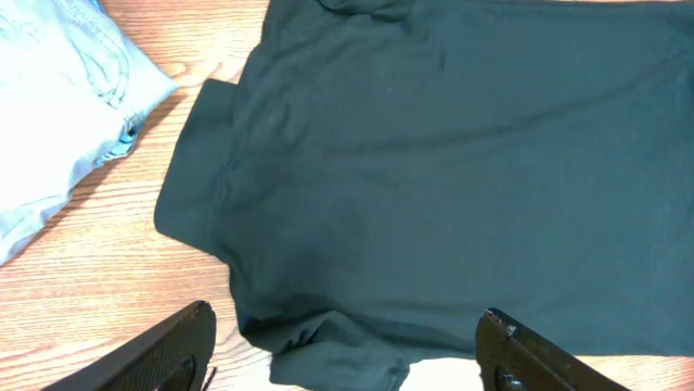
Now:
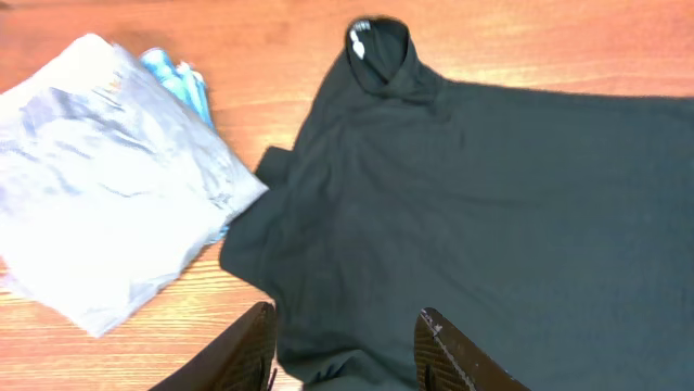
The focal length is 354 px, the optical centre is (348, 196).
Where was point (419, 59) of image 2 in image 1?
out of view
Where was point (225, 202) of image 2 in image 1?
[120, 101]
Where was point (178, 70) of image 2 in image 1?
out of view
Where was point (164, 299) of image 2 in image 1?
[60, 232]
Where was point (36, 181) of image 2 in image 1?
out of view
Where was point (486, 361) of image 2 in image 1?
on the gripper
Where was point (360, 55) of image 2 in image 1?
out of view
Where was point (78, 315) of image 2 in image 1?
out of view
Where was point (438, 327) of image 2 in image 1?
on the gripper
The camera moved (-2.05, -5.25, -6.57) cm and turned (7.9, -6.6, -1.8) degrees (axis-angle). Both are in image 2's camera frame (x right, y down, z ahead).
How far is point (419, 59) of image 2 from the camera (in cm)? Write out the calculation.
Match in image 1: out of view, so can't triangulate
Depth by eye ~ 49.8 cm
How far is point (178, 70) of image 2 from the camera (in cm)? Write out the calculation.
Match in image 1: out of view, so can't triangulate
Depth by eye ~ 44.8 cm
